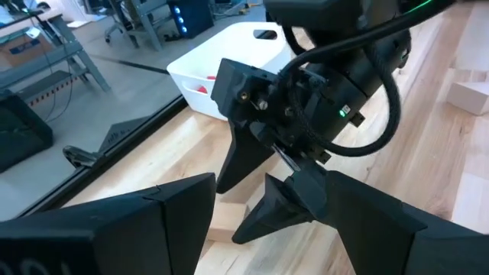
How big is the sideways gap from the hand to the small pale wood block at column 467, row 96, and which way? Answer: Right by 0.257 m.
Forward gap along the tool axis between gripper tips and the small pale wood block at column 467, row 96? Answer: 0.202 m.
